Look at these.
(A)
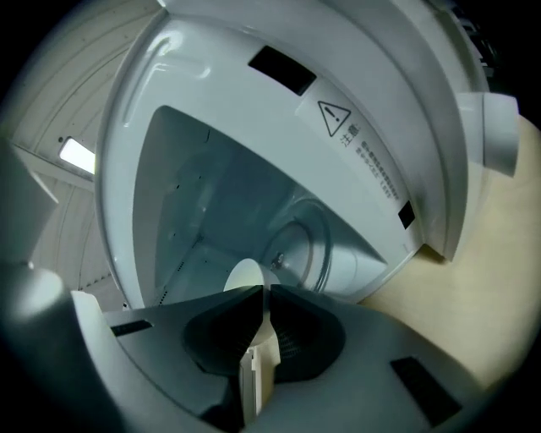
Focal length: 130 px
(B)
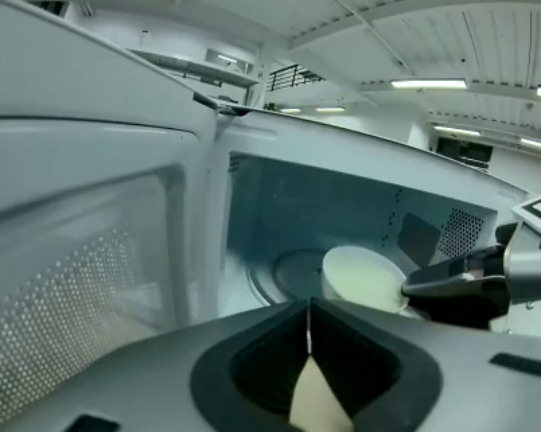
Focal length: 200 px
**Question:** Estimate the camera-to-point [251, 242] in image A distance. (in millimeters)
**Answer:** 382 mm

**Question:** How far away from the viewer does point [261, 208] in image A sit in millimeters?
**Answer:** 340 mm

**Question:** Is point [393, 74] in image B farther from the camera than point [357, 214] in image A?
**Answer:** Yes

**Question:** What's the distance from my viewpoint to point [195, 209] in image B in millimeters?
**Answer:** 143 mm

